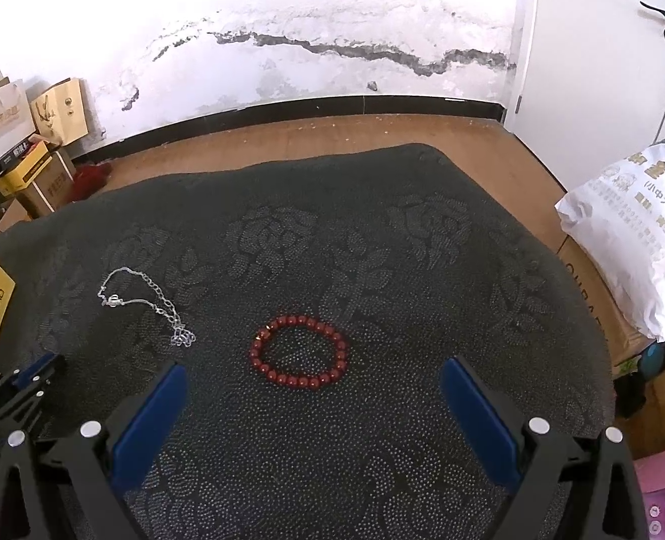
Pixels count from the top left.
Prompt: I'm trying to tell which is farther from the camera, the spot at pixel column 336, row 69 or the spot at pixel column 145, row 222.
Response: The spot at pixel column 336, row 69, it's more distant.

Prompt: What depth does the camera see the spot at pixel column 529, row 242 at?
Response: 11.3 inches, roughly.

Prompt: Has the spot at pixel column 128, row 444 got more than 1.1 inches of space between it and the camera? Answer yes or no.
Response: Yes

